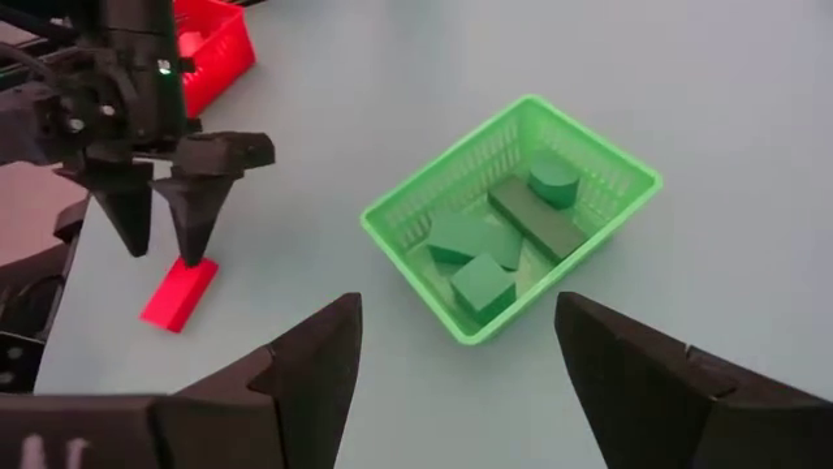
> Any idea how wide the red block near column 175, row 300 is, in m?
around 0.033 m
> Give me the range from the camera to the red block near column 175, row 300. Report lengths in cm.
around 31.7 cm
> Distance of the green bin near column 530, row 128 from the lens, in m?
around 0.296 m
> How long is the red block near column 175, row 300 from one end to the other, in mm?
around 50 mm
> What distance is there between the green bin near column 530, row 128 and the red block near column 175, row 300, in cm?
around 29.3 cm
